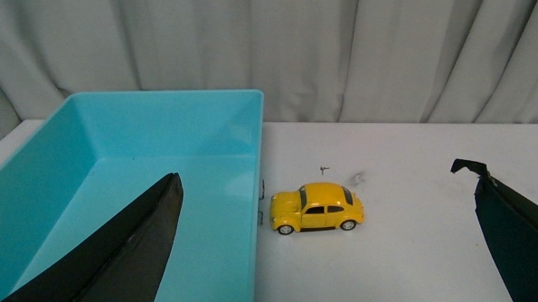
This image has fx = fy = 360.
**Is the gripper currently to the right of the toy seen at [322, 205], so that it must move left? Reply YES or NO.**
NO

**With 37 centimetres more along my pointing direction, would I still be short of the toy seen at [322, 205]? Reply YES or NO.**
NO

